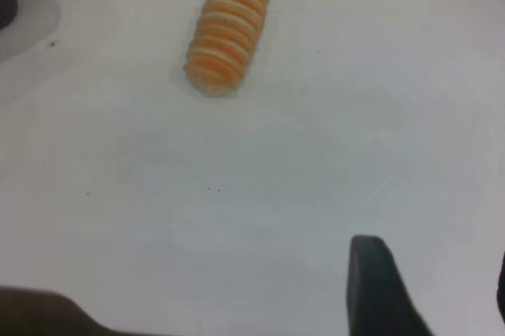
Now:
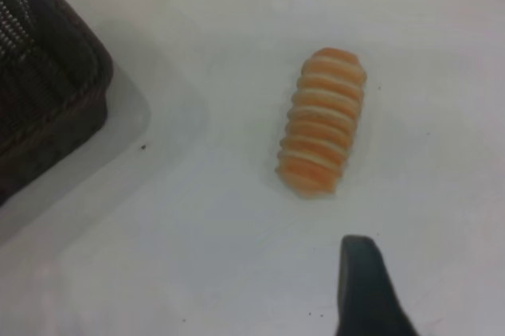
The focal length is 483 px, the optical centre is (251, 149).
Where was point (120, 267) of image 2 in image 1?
[24, 149]
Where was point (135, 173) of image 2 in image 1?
[43, 67]
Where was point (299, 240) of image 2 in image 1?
[203, 131]
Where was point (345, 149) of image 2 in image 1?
[248, 54]
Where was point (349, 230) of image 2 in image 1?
[247, 125]
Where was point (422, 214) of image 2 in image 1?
[309, 115]
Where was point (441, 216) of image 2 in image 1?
[324, 117]
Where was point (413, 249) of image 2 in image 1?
[300, 142]
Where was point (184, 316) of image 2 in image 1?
[89, 192]
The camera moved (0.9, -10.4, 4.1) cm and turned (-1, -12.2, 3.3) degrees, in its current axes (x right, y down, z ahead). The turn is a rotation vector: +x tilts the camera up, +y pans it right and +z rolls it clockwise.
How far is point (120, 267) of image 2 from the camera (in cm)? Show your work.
Match in image 1: (24, 149)
Lens distortion: small
Without the rotation = (24, 149) rotated by (1, 12.2, -3.3) degrees = (140, 150)
Shift in y = 150 − 267 = -117 px
Pixels from centre = 150 − 149 = 1 px
Depth = (focal length × move down − pixels from centre × move ahead) ÷ shift = (483 × (-10.4) − 1 × 4.1) ÷ (-117) = (-5023.2 − 4.1) ÷ (-117) = -5027.3 ÷ (-117) = 43.0 cm
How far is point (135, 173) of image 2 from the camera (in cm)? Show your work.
Match in image 1: (43, 67)
Lens distortion: small
Without the rotation = (43, 67) rotated by (1, 12.2, -3.3) degrees = (152, 72)
Shift in y = 72 − 173 = -101 px
Pixels from centre = 72 − 149 = -77 px
Depth = (focal length × move down − pixels from centre × move ahead) ÷ shift = (483 × (-10.4) − (-77) × 4.1) ÷ (-101) = (-5023.2 − (-315.7)) ÷ (-101) = -4707.5 ÷ (-101) = 46.6 cm
